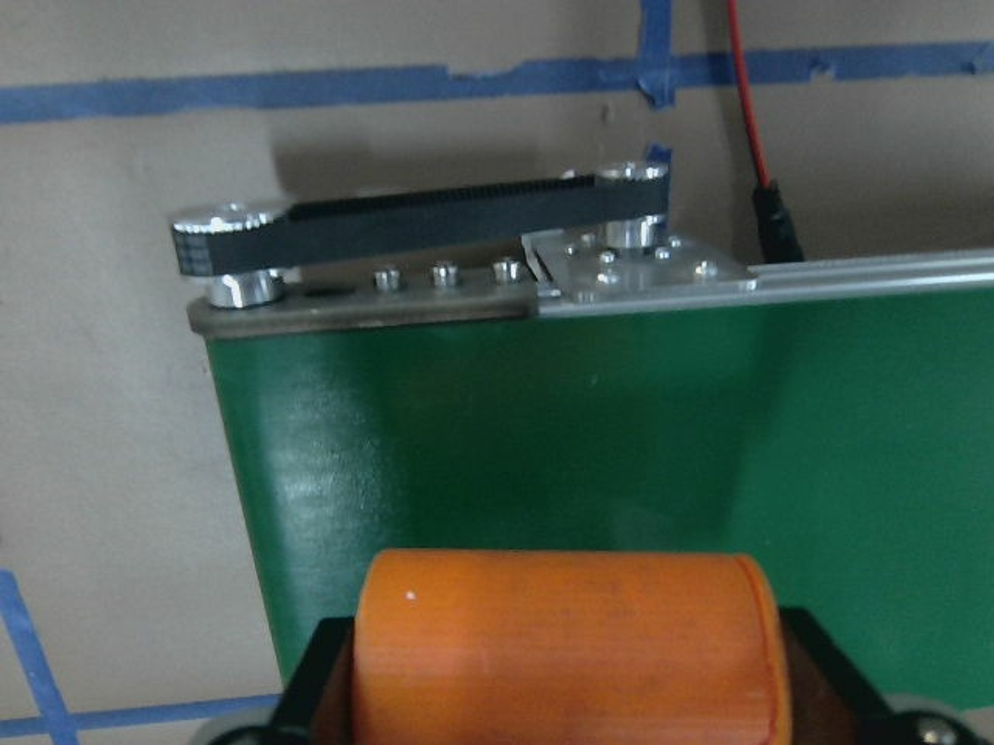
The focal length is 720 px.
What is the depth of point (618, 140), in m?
0.224
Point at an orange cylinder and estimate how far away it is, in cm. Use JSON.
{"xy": [485, 647], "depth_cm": 13.4}
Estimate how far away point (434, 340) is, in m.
0.168
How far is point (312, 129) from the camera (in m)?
0.214
